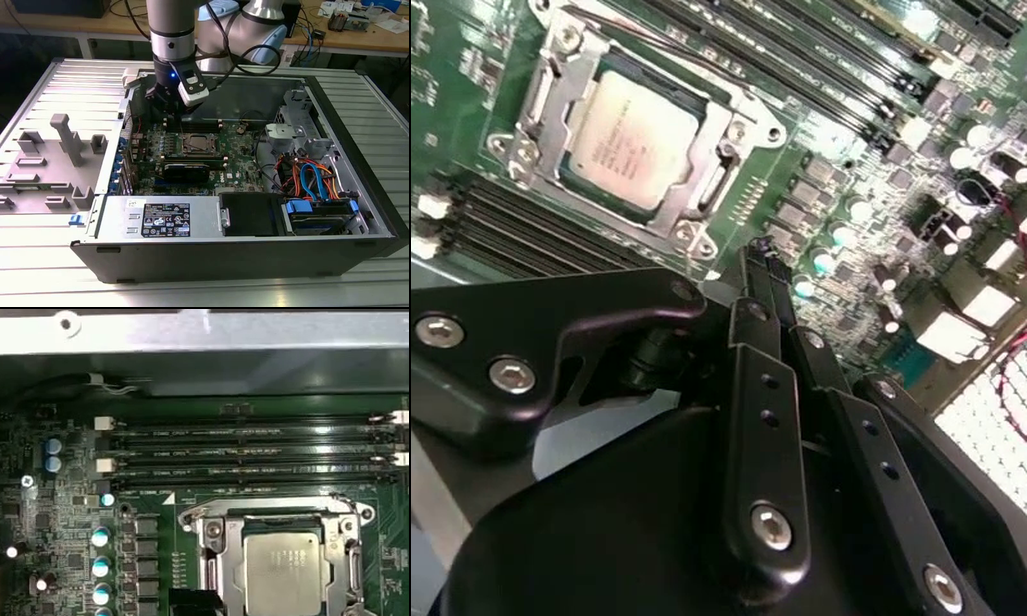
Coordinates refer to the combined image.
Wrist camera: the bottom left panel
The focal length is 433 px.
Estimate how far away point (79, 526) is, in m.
0.22
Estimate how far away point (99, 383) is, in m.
0.19
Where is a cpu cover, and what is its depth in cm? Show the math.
Position in the image: (217, 566)
Endpoints: (200, 573), (363, 568)
Size in the image = √((363 - 200)² + (573 - 568)²) = 163 px
Actual size ≈ 8.3 cm
Distance = focal length · actual size / size in the image = 433 · 8.3 / 163 = 22.0 cm
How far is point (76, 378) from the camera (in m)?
0.17
